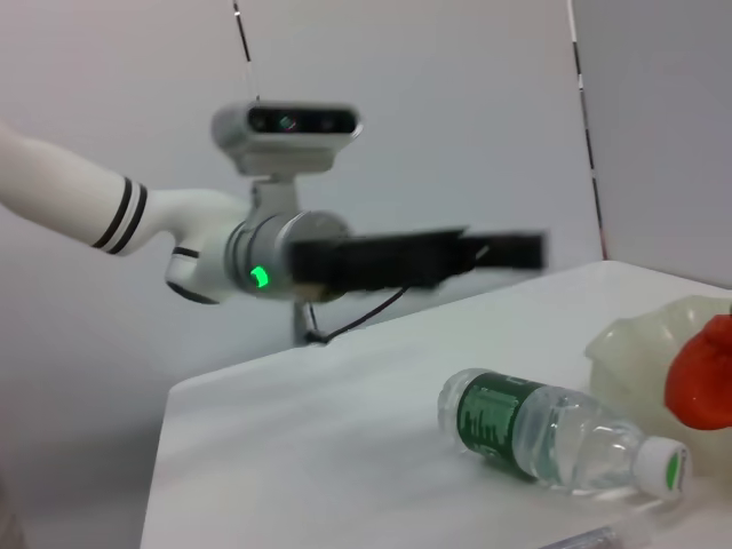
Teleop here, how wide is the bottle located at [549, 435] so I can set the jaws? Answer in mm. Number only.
63
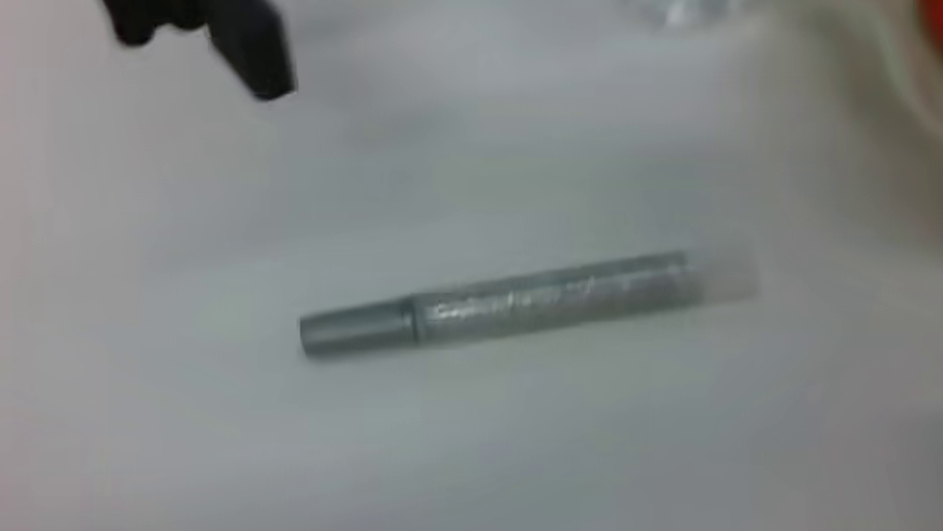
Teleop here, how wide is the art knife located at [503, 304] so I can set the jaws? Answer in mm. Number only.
16
